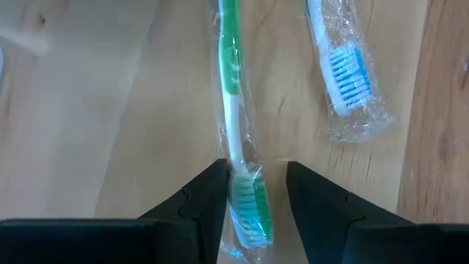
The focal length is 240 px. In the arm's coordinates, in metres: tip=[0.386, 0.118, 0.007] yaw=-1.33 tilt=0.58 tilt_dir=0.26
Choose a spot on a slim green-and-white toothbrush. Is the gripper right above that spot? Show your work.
Slim green-and-white toothbrush: pixel (236, 117)
Going straight down, the gripper lands at: (257, 175)
Error right in the image ≈ -0.010 m
Error up in the image ≈ 0.022 m
Image right, in the arm's axes = (cos(yaw), sin(yaw)) = (cos(-1.33), sin(-1.33)) = (0.238, -0.971)
Image up, in the arm's axes = (-sin(yaw), cos(yaw)) = (0.971, 0.238)
Move = error right × image right + error up × image up = -0.010 × (0.238, -0.971) + 0.022 × (0.971, 0.238) = (0.019, 0.015) m
Goal = tip + move = (0.386, 0.118) + (0.019, 0.015) = (0.405, 0.133) m
Distance to move = √(0.019² + 0.015²) = 0.024 m
Lined up (within 0.02 m)? 0.024 ≥ 0.02, so no
